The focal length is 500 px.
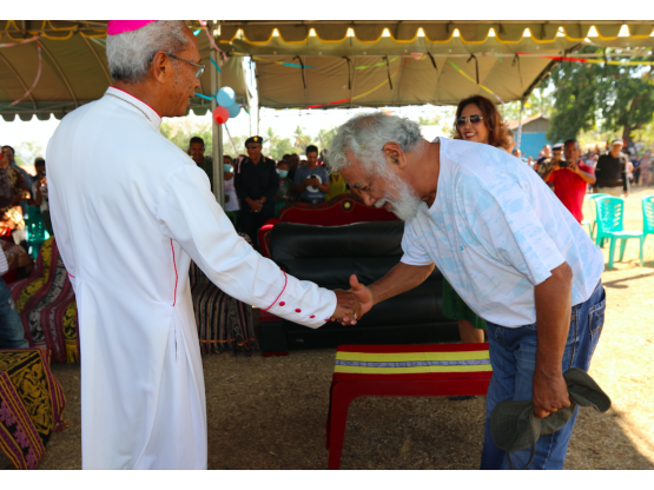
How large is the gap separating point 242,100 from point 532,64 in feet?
20.0

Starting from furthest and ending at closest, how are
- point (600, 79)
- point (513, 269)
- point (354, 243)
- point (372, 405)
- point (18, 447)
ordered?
point (600, 79) > point (354, 243) > point (372, 405) > point (18, 447) > point (513, 269)

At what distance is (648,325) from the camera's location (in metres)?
5.04

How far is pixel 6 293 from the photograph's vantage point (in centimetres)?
348

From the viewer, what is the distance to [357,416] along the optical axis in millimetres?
3334

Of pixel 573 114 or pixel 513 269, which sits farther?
pixel 573 114

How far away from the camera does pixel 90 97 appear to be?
496 inches

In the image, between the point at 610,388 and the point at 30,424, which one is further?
the point at 610,388

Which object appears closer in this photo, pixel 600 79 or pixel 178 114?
pixel 178 114

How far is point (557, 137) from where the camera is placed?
96.8 feet

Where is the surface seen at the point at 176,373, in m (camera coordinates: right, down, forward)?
(-0.49, 0.42, 1.63)

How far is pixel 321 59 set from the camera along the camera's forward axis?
34.6ft

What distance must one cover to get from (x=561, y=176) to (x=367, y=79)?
6.35m

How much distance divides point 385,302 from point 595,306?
8.65 ft

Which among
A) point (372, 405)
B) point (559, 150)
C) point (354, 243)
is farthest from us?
point (559, 150)

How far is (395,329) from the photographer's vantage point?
14.6ft

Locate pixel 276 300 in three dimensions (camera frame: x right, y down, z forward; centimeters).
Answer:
(-17, 19, 174)

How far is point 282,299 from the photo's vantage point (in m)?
1.76

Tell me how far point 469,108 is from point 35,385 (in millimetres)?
3333

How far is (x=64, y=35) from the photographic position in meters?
6.21

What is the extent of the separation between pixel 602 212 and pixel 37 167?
10004 millimetres

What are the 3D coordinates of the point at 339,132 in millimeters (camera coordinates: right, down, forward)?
(45, -393, 1760)

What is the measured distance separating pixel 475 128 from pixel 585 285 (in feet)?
6.99
